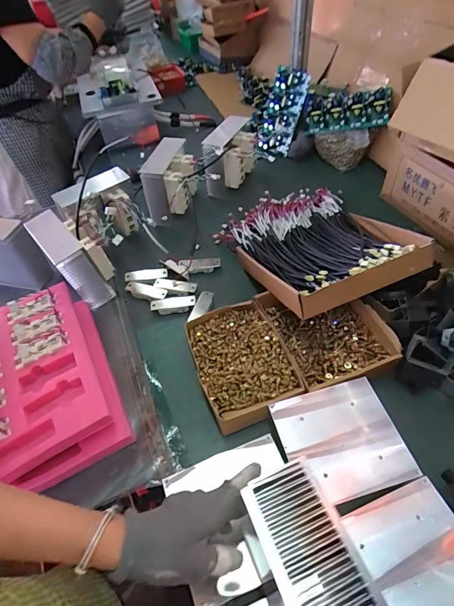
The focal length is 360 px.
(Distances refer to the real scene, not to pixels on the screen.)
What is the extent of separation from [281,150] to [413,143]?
0.39 meters

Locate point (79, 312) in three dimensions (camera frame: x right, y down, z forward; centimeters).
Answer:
(-30.0, 1.8, 73.9)

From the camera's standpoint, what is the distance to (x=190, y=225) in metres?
0.86

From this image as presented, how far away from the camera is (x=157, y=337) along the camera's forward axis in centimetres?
70.0

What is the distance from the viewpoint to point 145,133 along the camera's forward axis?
1104mm

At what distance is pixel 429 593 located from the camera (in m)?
0.40

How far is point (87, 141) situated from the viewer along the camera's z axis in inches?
43.74

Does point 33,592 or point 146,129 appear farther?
point 146,129

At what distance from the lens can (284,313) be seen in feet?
2.31

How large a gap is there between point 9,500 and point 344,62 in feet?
4.14

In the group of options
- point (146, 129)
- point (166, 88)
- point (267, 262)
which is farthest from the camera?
point (166, 88)

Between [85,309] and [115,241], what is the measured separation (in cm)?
15.1

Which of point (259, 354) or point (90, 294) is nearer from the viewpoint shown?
point (259, 354)

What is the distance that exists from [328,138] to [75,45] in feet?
2.32

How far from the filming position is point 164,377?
0.64 meters

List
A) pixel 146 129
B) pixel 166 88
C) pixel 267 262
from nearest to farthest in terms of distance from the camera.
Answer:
1. pixel 267 262
2. pixel 146 129
3. pixel 166 88

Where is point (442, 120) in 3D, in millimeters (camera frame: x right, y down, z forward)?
(428, -362, 725)

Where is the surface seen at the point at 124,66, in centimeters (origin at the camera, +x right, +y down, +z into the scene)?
(-29.4, -68.1, 105.0)

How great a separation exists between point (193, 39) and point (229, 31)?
233 mm

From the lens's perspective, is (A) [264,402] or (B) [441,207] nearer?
(A) [264,402]

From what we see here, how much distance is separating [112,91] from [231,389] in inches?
35.87

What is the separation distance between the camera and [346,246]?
27.25 inches

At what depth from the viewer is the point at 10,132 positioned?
1.10 meters
